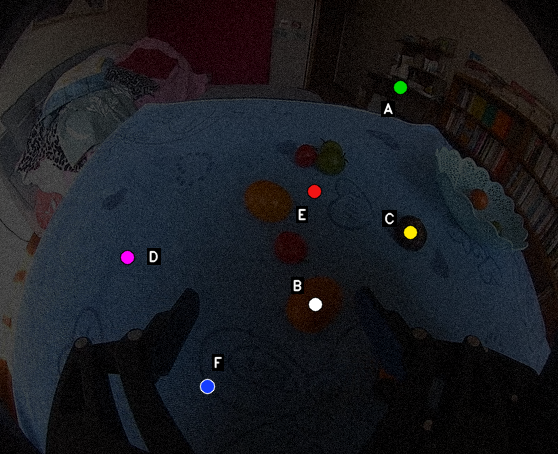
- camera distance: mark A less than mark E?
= No.
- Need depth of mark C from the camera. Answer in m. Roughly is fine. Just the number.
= 0.19
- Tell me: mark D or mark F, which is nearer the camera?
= mark F
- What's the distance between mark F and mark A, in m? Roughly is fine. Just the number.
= 2.28
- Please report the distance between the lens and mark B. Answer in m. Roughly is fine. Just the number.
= 0.13
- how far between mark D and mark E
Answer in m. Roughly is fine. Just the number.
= 0.20
